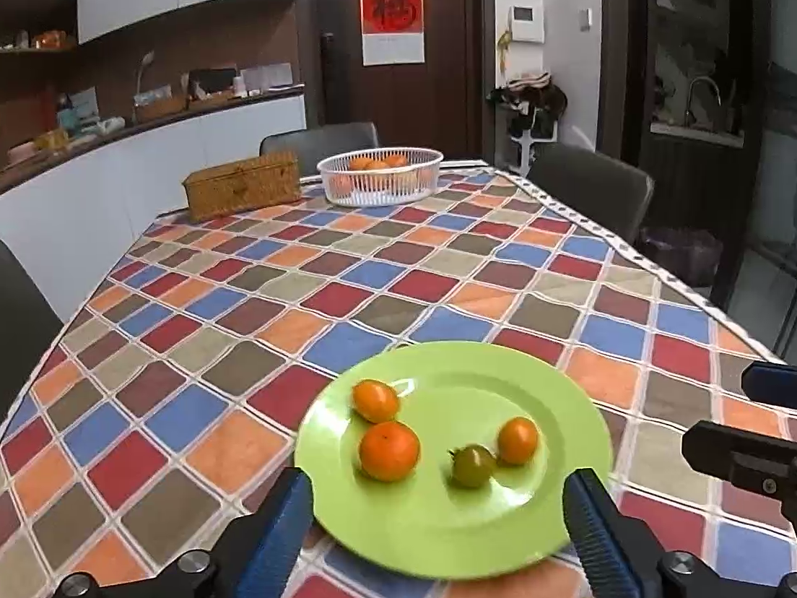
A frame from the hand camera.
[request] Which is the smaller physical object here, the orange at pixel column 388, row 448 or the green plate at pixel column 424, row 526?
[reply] The orange
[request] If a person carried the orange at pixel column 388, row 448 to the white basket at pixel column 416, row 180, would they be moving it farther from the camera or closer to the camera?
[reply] Farther
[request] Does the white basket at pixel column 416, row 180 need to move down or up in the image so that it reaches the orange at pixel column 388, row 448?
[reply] Down
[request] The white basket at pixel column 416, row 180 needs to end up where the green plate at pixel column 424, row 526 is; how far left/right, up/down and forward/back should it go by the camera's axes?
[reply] Right by 3.4cm, down by 44.8cm and back by 55.6cm
